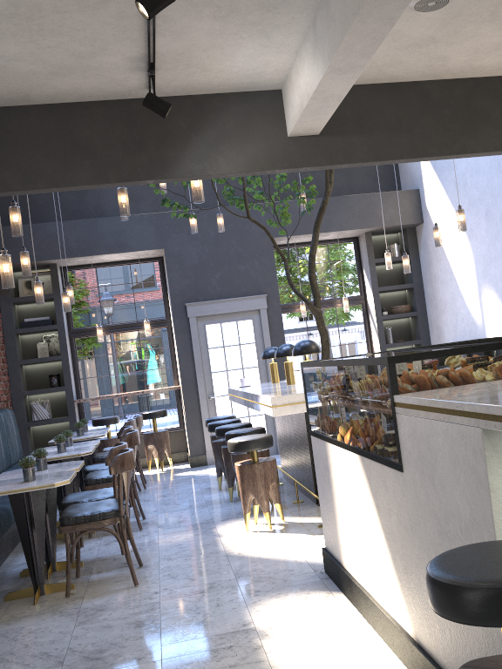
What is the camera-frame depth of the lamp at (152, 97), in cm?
417.2
